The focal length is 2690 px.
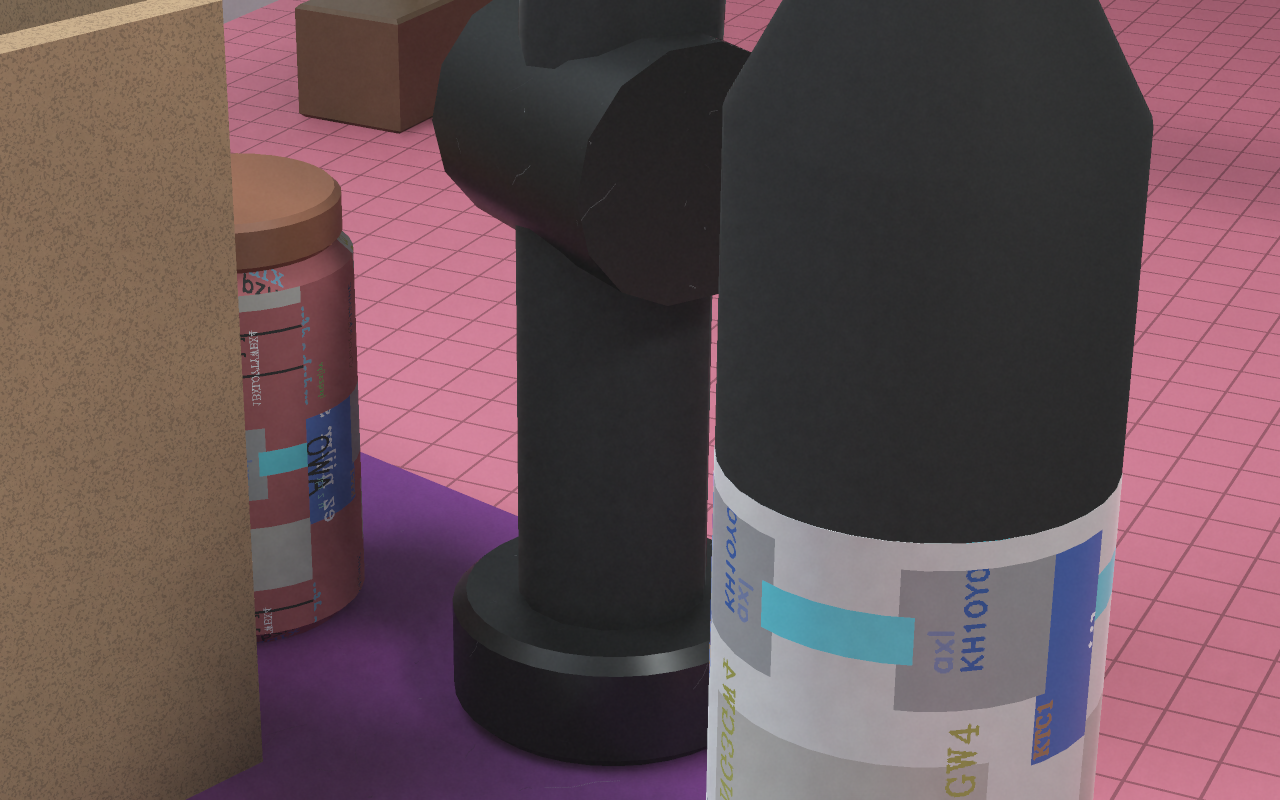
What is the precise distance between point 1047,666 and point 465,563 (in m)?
0.34

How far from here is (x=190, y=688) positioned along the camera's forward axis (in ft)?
2.39

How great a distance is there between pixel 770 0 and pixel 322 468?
765 millimetres

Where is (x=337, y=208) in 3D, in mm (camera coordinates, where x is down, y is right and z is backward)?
(-56, -89, -792)

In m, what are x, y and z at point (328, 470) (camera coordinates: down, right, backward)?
(0.021, -0.094, -0.808)

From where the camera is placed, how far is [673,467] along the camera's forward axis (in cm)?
74.5

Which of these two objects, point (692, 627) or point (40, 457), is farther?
point (692, 627)

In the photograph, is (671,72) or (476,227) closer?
(671,72)

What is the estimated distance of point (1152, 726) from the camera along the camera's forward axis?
0.78 m

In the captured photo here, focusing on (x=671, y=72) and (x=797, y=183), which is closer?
(x=797, y=183)

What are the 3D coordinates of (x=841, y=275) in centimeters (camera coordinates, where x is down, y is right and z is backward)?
(-2.4, 3.9, -52.7)

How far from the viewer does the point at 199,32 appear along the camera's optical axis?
2.192 feet

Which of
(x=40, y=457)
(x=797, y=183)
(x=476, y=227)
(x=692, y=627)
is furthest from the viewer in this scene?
(x=476, y=227)

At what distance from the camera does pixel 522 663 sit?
2.457 feet

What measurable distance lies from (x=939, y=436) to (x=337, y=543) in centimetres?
32.5

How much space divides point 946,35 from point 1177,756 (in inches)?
12.57

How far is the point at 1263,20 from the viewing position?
4.863 ft

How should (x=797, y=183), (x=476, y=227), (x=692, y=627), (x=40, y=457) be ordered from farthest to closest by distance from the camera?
(x=476, y=227), (x=692, y=627), (x=40, y=457), (x=797, y=183)

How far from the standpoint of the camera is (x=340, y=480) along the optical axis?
81.4cm

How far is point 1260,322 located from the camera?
1073 mm

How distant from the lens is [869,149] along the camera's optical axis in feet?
1.70

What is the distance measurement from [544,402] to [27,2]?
0.570 ft

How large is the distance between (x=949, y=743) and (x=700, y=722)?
200 mm
